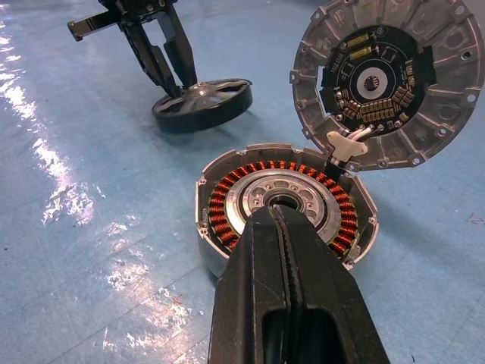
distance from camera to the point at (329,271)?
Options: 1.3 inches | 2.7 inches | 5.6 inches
2.7 inches
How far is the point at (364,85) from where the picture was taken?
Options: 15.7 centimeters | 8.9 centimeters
15.7 centimeters
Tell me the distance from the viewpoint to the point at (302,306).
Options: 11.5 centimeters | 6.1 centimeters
6.1 centimeters
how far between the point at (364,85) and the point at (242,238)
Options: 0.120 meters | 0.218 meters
0.120 meters
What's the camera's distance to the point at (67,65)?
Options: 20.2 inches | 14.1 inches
14.1 inches
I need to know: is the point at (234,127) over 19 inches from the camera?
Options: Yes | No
No
